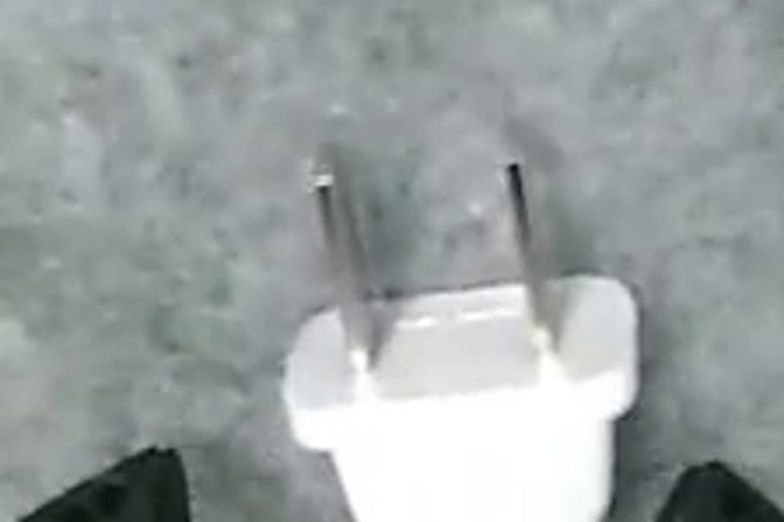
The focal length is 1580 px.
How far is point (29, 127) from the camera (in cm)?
11.8
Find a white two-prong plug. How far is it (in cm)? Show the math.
Location: (463, 408)
Edges: (292, 430), (610, 477)
Span in pixels = √((610 − 292)² + (477 − 430)²) = 321 px
Real span ≈ 2.5 cm
Depth = focal length × real span ÷ span in pixels = 1580 × 2.5 ÷ 321 = 12.3 cm
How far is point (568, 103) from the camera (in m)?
0.117
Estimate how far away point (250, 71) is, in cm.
11.6
